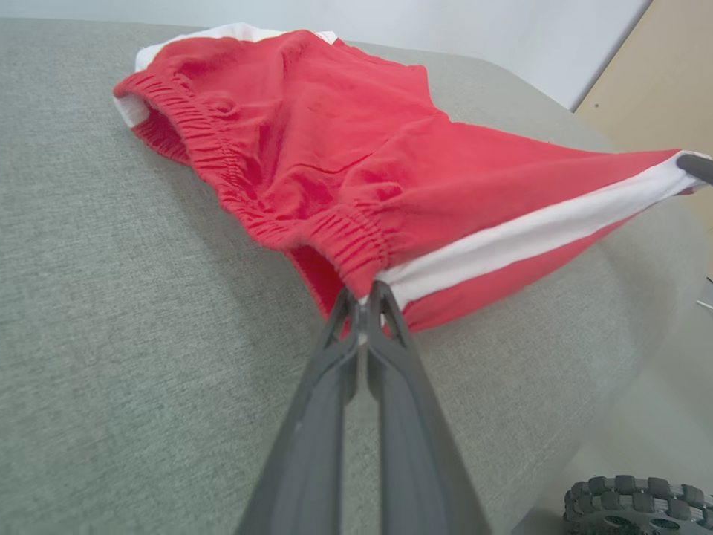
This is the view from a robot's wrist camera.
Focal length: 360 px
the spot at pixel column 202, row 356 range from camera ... 5.5 in
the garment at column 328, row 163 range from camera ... 8.5 in
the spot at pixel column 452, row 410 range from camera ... 6.5 in
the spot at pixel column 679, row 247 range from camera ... 15.4 in
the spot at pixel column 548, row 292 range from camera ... 9.8 in
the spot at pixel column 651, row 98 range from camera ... 42.2 in
